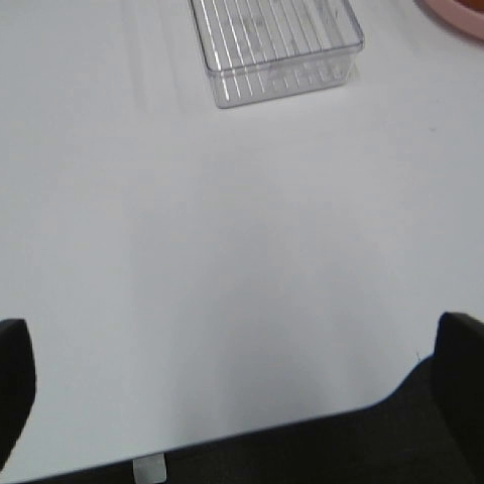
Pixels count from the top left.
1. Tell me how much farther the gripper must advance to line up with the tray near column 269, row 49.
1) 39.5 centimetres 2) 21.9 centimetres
1
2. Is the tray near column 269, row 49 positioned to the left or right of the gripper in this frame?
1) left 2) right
2
